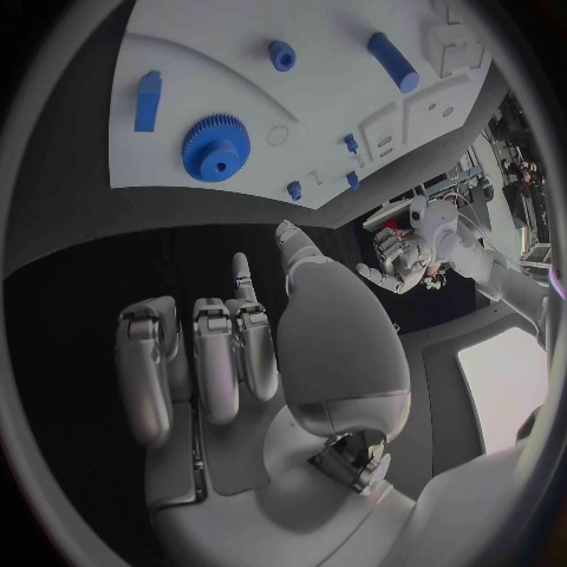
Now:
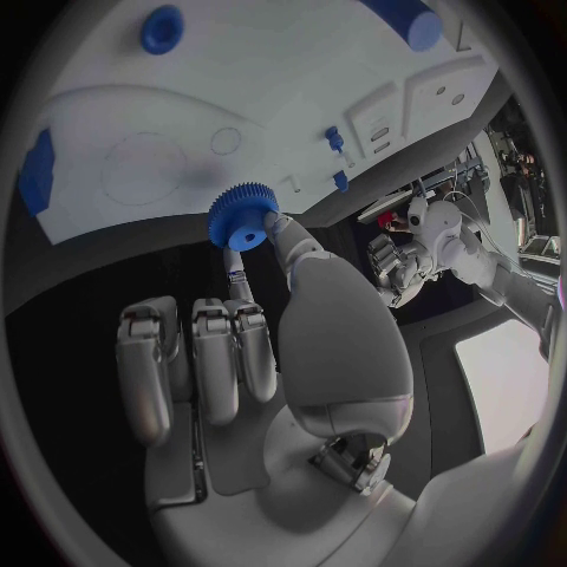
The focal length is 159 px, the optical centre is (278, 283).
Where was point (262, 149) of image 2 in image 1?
[300, 146]
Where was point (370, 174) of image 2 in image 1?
[376, 176]
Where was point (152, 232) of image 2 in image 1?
[197, 204]
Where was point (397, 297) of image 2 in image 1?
[400, 283]
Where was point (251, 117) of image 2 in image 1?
[300, 121]
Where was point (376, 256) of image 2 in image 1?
[381, 247]
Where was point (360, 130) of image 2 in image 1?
[370, 138]
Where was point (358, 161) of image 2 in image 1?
[367, 163]
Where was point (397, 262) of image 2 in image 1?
[400, 252]
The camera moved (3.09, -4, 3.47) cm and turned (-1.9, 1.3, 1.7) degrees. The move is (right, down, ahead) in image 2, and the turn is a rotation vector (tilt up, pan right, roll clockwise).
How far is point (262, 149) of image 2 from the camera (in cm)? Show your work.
Match in image 1: (300, 146)
Lens distortion: too large to triangulate
Estimated depth: about 11.8 cm
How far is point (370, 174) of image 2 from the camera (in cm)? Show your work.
Match in image 1: (376, 176)
Lens distortion: too large to triangulate
Estimated depth: about 27.1 cm
